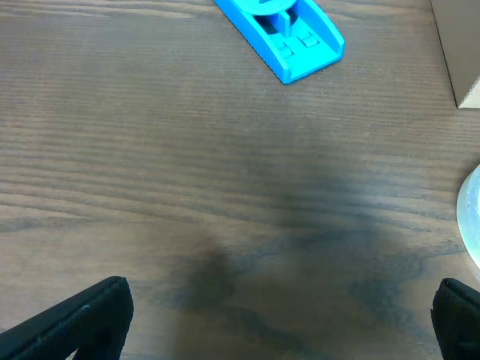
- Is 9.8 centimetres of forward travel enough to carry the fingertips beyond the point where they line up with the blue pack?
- no
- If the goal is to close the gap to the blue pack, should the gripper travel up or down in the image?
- up
